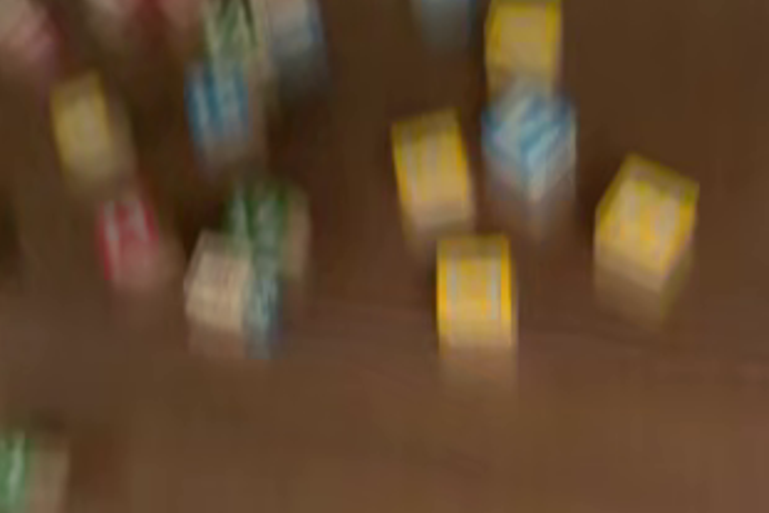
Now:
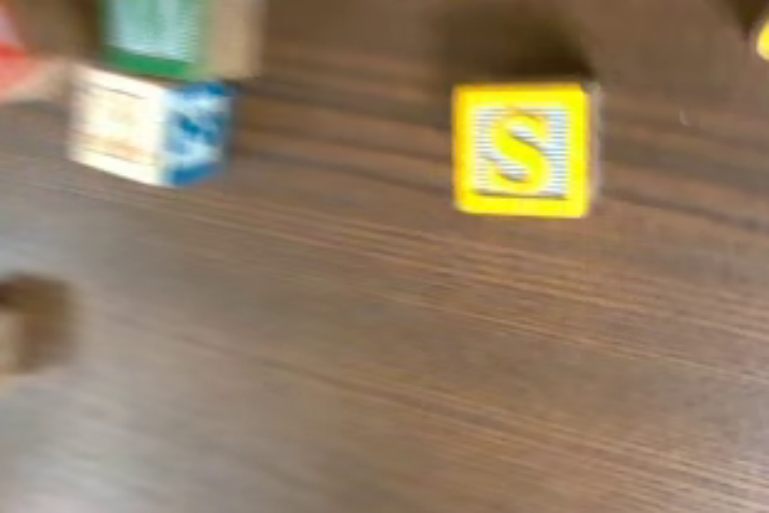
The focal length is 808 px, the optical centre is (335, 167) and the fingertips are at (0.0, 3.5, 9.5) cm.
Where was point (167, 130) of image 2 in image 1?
[251, 295]
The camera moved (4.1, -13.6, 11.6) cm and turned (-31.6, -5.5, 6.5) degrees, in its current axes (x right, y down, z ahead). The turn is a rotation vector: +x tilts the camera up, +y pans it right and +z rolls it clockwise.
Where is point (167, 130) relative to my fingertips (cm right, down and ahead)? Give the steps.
Match in image 1: (251, 295)
Lens distortion: small
With the camera's turn undone = (251, 295) rotated by (31.6, 5.5, -6.5) degrees = (317, -163)
Parallax in y = -163 - 130 = -293 px
Pixels from centre = -163 - 167 = -330 px
Depth = (focal length × move down - pixels from centre × move ahead) / parallax = (808 × (-13.6) - (-330) × 11.6) / (-293) = (-10988.8 - (-3828)) / (-293) = -7160.8 / (-293) = 24.4 cm
Right of the camera = (x - centre x) × depth / focal length = (167 - 335) × 24.4 / 808 = -5.1 cm
Down from the camera = (y - centre y) × depth / focal length = (130 - 167) × 24.4 / 808 = -1.1 cm
Offset = (right, down, depth) - fingertips = (-5.1, -1.1, 24.4) - (0.0, 3.5, 9.5) = (-5.1, -4.6, 14.9) cm
Would closing now pinch that exact spot? no
